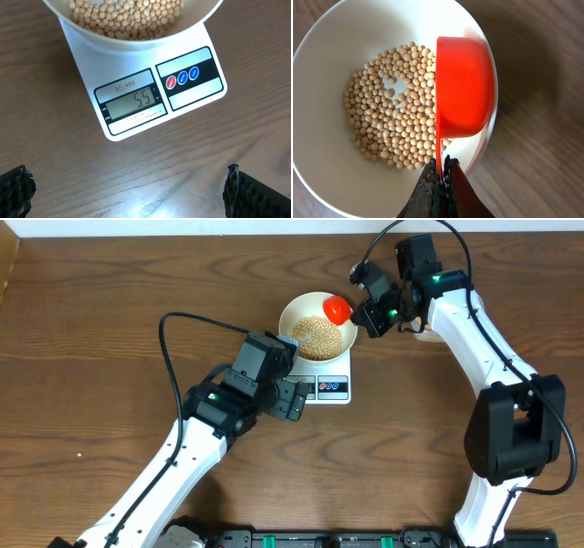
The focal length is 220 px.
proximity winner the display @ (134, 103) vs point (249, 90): the display @ (134, 103)
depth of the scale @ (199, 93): 10 inches
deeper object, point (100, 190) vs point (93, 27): point (100, 190)
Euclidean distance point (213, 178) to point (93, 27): 9 inches
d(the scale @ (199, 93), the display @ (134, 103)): 3 inches
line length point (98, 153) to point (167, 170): 3 inches
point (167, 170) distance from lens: 10 inches
